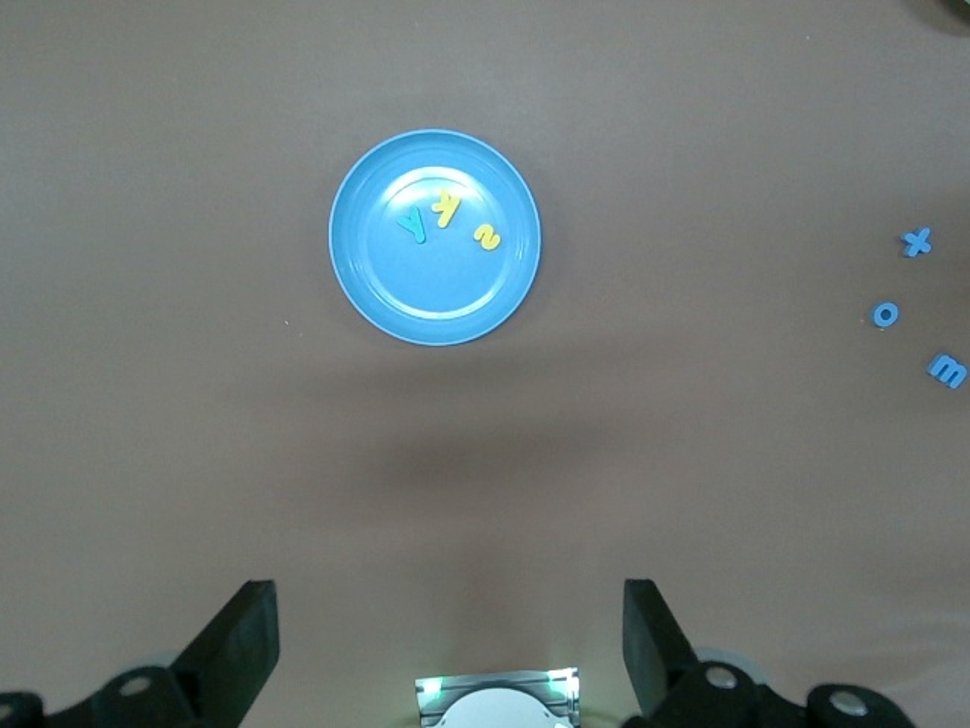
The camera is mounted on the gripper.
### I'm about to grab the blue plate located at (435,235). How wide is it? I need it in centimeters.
19.7 centimeters

